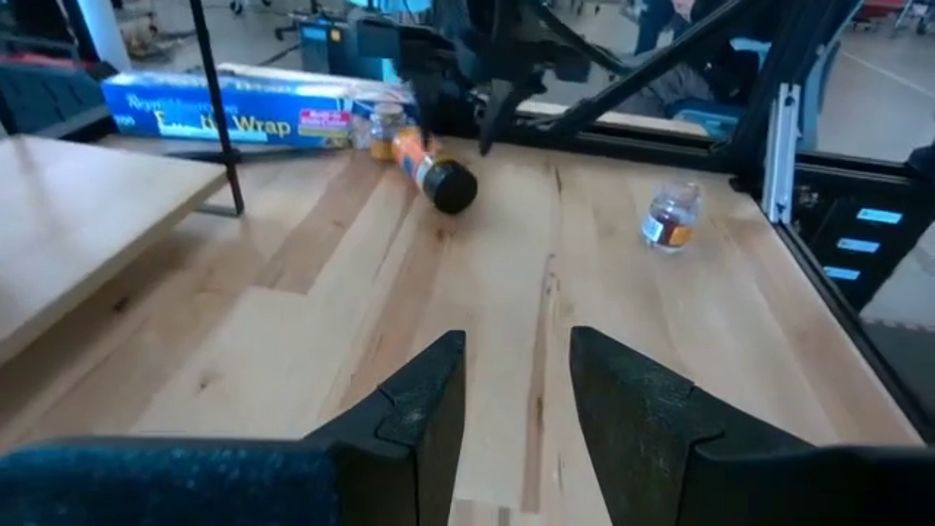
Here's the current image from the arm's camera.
1. Looking at the jar at (666, 225), how wide is it? Measure in cm.
My estimate is 4.1 cm.
2. Measure longest side of the jar at (666, 225). Measure in cm.
I make the jar at (666, 225) about 6.0 cm.
3. which one closer to camera, the wooden board at (92, 199) or the jar at (666, 225)?
Looks like the wooden board.
